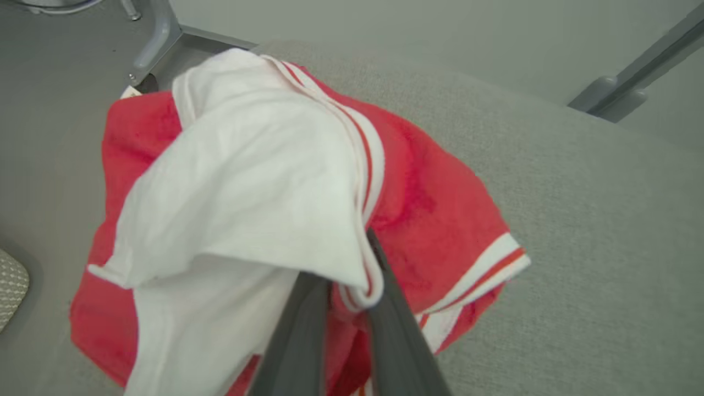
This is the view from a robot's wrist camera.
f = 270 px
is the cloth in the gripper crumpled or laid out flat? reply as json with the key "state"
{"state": "crumpled"}
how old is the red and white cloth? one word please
unknown
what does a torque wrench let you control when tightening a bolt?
how much torque is applied
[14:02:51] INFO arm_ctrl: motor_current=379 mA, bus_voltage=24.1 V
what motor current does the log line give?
379 mA
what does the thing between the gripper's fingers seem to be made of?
it seems to be made of soft fabric.
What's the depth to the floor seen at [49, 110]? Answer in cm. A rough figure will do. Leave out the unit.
59
